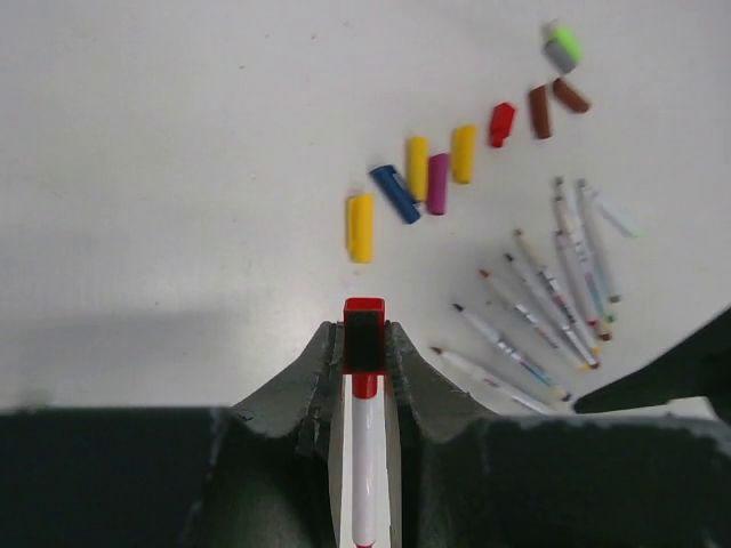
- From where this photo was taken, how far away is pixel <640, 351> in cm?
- 41.6 cm.
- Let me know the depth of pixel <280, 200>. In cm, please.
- 25.2 cm.
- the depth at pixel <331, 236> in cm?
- 26.6 cm.
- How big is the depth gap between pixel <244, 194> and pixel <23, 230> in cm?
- 5.0 cm.
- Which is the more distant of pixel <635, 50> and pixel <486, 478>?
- Pixel <635, 50>.
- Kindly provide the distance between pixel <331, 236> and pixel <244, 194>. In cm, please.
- 5.5 cm.
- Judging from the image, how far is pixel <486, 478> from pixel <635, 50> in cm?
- 55.3 cm.
